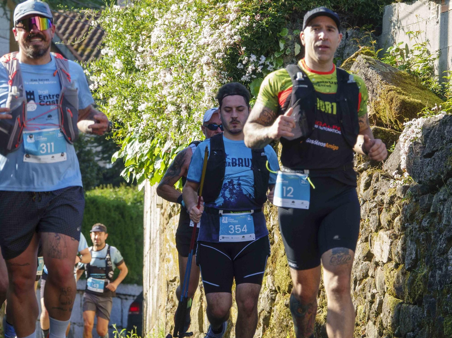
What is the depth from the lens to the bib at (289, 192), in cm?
1710.0
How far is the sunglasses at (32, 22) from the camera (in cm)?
1750.0
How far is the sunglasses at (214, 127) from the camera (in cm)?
2365.0
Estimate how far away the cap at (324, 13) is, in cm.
1735.0
